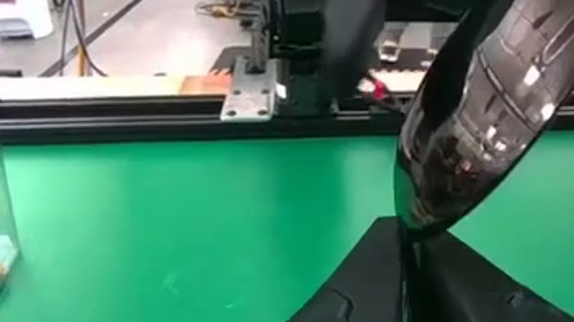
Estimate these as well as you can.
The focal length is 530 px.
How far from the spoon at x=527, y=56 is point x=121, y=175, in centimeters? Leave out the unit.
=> 44.3
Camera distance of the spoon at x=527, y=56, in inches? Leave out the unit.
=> 2.8
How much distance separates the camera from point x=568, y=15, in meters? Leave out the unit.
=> 0.069
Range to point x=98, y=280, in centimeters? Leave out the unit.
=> 36.5
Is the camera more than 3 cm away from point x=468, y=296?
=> yep
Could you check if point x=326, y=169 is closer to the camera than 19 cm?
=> nope
